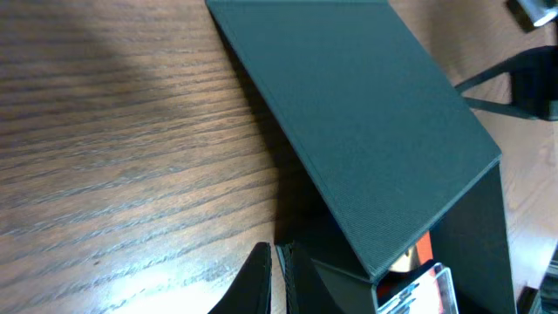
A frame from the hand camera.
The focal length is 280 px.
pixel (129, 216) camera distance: 15 centimetres
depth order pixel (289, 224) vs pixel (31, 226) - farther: pixel (289, 224)
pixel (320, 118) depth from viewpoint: 17 centimetres
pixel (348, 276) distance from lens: 15 centimetres
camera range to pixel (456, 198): 19 centimetres
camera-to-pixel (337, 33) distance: 21 centimetres
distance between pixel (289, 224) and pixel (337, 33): 15 centimetres
